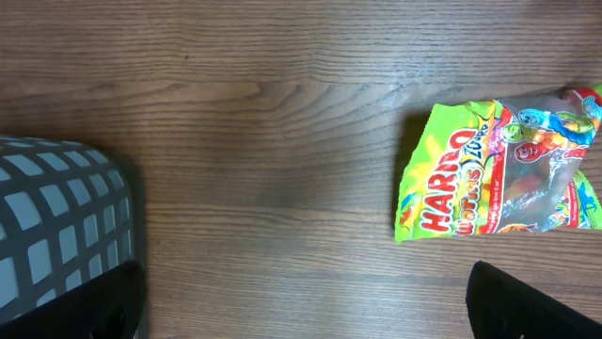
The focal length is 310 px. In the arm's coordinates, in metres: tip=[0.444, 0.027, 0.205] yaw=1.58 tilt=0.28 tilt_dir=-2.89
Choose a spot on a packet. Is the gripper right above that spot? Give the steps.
Packet: at (490, 173)
Spot straight below the gripper: (315, 166)
Error right in the picture ≈ 0.153 m
Error up in the picture ≈ 0.001 m
Picture right, in the arm's axes = (cos(yaw), sin(yaw)) = (cos(1.58), sin(1.58)) = (-0.009, 1.000)
Picture up, in the arm's axes = (-sin(yaw), cos(yaw)) = (-1.000, -0.009)
Move = error right · picture right + error up · picture up = 0.153 · (-0.009, 1.000) + 0.001 · (-1.000, -0.009) = (-0.002, 0.153) m
New position = tip + move = (0.444, 0.027) + (-0.002, 0.153) = (0.442, 0.180) m
Length of the move = √((-0.002)² + 0.153²) = 0.153 m
Lined up (within 0.02 m)? 0.153 ≥ 0.02, so no
